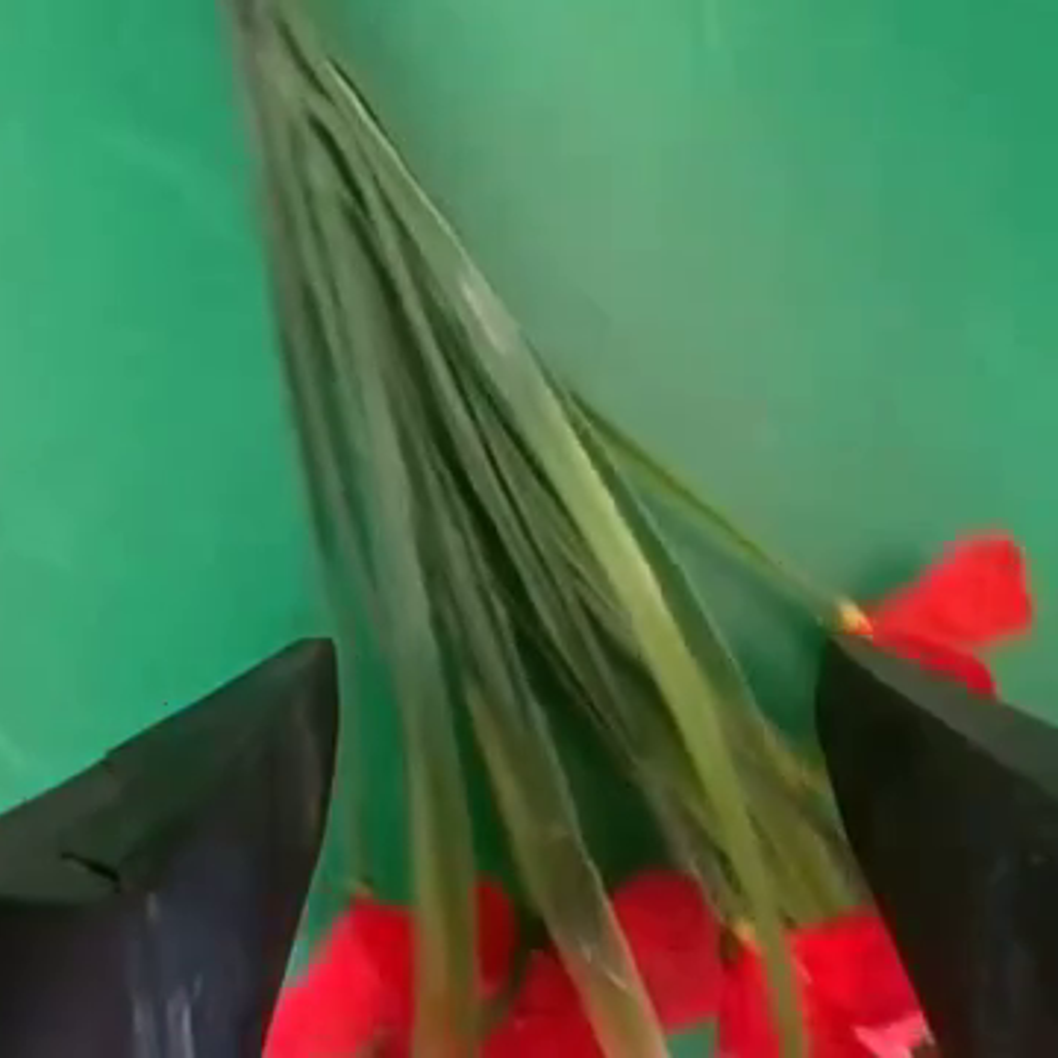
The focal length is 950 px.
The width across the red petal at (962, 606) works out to 0.4 in.
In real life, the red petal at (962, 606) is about 0.8 in long.
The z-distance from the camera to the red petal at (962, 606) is 4.7 in.
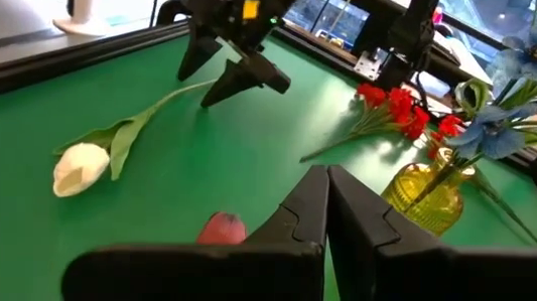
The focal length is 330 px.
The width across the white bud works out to 1.1 in.
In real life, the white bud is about 1.7 in long.
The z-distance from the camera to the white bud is 9.4 in.
